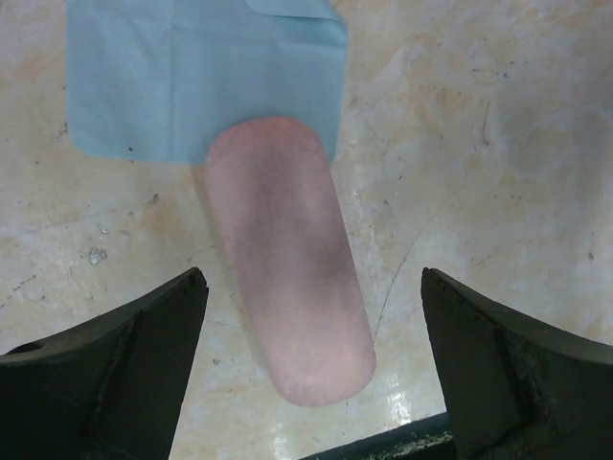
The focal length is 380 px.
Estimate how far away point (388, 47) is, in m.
0.206
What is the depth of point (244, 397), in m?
0.230
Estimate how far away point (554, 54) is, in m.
0.226
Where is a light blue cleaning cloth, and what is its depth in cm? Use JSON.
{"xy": [167, 72], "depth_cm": 18.8}
